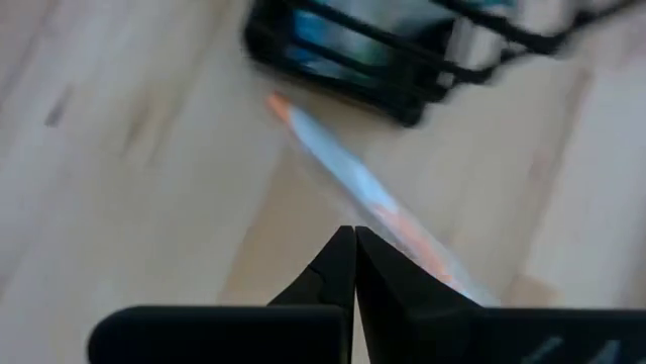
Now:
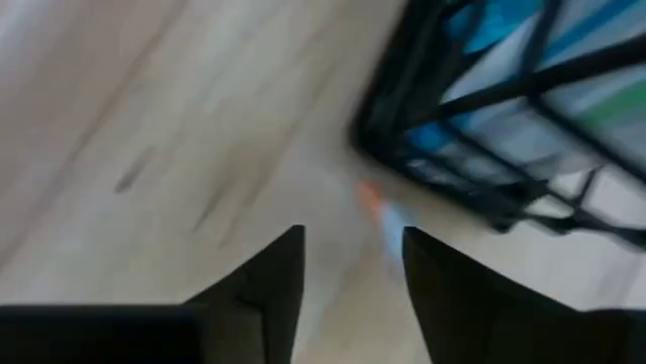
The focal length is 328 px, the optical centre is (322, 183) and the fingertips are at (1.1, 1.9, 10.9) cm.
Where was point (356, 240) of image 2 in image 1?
[272, 157]
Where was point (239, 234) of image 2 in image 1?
[163, 157]
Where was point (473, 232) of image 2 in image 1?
[389, 132]
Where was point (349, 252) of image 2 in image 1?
[266, 170]
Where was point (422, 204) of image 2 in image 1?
[337, 112]
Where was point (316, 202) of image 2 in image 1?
[232, 122]
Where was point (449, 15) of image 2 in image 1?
out of view
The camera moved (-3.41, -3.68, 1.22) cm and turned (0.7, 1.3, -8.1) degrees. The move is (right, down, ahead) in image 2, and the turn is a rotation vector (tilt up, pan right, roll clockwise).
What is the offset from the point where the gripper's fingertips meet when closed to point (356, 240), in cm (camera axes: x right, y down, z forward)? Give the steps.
Match in image 1: (272, 157)
Lens distortion: small
Corrected for the turn = (272, 157) rotated by (-0.7, -1.3, 8.1) degrees = (268, 154)
Parallax in x = 268 - 356 = -88 px
Pixels from centre = 268 - 322 = -54 px
Depth = (focal length * move right - pixels from centre * move ahead) / parallax = (328 * (-3.41) - (-54) * 1.22) / (-88) = (-1118.48 - (-65.88)) / (-88) = -1052.6 / (-88) = 12.0 cm
Right of the camera = (x - centre x) * depth / focal length = (356 - 322) * 12.0 / 328 = 1.2 cm
Down from the camera = (y - centre y) * depth / focal length = (240 - 183) * 12.0 / 328 = 2.1 cm
From the fingertips = (right, down, depth) - fingertips = (1.2, 2.1, 12.0) - (1.1, 1.9, 10.9) = (0.1, 0.2, 1.1) cm
Would closing now pinch that exact spot? maybe
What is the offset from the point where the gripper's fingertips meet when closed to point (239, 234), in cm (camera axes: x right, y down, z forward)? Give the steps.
Match in image 1: (163, 157)
Lens distortion: small
Corrected for the turn = (163, 157) rotated by (-0.7, -1.3, 8.1) degrees = (159, 138)
Parallax in y = 138 - 234 = -96 px
Pixels from centre = 138 - 183 = -45 px
Depth = (focal length * move down - pixels from centre * move ahead) / parallax = (328 * (-3.68) - (-45) * 1.22) / (-96) = (-1207.04 - (-54.9)) / (-96) = -1152.14 / (-96) = 12.0 cm
Right of the camera = (x - centre x) * depth / focal length = (239 - 322) * 12.0 / 328 = -3.0 cm
Down from the camera = (y - centre y) * depth / focal length = (234 - 183) * 12.0 / 328 = 1.9 cm
From the fingertips = (right, down, depth) - fingertips = (-3.0, 1.9, 12.0) - (1.1, 1.9, 10.9) = (-4.1, 0.0, 1.1) cm
Would closing now pinch that exact spot? maybe
